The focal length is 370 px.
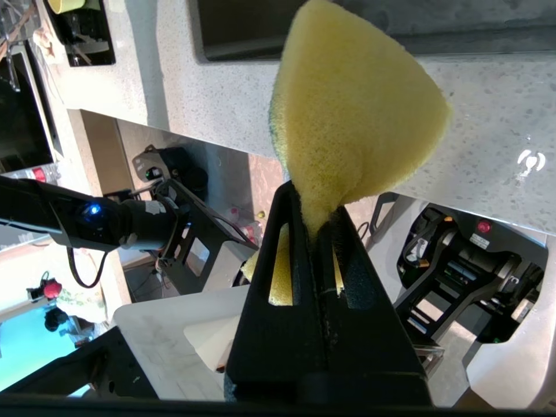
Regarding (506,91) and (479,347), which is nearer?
(506,91)

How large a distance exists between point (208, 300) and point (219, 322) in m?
0.032

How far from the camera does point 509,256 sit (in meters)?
0.925

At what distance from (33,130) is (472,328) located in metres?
1.586

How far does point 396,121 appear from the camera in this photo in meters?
0.116

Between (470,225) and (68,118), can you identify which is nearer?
(470,225)

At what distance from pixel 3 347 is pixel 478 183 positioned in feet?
15.835

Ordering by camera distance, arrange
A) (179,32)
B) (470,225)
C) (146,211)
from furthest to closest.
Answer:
(470,225) → (146,211) → (179,32)

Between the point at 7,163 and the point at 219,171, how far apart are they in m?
1.015

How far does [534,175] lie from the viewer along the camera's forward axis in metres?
0.228

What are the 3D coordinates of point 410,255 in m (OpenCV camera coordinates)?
(0.380, 0.135, 1.086)

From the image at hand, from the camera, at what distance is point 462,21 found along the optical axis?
433 millimetres

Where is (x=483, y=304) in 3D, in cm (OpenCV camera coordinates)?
(55.9, 26.2, 102.5)

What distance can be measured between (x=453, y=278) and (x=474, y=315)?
0.496ft

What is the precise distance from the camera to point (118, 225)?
608 mm

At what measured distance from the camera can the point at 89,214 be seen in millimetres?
568

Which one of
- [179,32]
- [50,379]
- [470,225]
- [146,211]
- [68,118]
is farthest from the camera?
[68,118]

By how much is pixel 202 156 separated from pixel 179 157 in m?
0.132

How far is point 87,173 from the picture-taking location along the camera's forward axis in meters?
1.245

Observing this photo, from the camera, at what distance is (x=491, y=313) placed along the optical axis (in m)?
1.015

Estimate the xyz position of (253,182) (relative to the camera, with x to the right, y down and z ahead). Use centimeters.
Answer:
(-13.3, -13.3, 193.3)

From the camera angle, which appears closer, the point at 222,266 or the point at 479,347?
the point at 222,266

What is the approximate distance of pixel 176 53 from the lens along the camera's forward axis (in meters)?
0.522
